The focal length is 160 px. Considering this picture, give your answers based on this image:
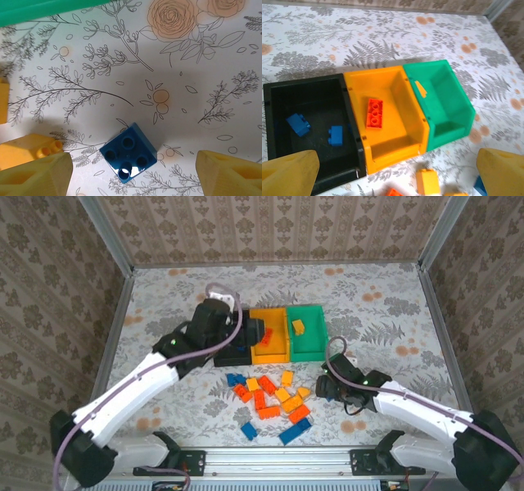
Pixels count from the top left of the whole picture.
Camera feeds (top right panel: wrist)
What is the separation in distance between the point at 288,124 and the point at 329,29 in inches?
10.38

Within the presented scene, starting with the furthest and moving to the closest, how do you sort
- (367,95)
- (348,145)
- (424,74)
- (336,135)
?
(424,74)
(367,95)
(348,145)
(336,135)

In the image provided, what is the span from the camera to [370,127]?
0.311 meters

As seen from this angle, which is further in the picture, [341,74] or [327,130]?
[327,130]

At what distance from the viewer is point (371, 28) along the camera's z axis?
0.461 meters

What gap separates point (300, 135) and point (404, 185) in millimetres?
217

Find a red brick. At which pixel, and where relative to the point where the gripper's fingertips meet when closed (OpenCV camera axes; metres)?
(373, 113), offset (-0.044, -0.002, 0.239)

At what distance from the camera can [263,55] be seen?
0.339 m

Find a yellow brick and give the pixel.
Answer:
(420, 88)

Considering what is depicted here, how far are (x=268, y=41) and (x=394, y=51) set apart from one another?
296mm

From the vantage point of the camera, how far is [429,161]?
34.3 cm

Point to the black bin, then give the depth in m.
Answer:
(307, 98), 0.302 m

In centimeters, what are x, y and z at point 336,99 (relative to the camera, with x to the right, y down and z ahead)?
(-12.2, 0.2, 33.9)

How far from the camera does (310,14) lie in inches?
16.59

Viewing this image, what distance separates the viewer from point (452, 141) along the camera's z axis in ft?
1.130

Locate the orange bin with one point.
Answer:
(397, 82)

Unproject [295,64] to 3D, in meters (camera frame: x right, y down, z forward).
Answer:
(-0.219, -0.075, 0.350)

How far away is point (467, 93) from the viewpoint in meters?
0.460

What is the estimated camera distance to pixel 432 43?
1.671 ft

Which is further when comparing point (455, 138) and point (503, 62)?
point (503, 62)

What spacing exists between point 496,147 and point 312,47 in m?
0.526
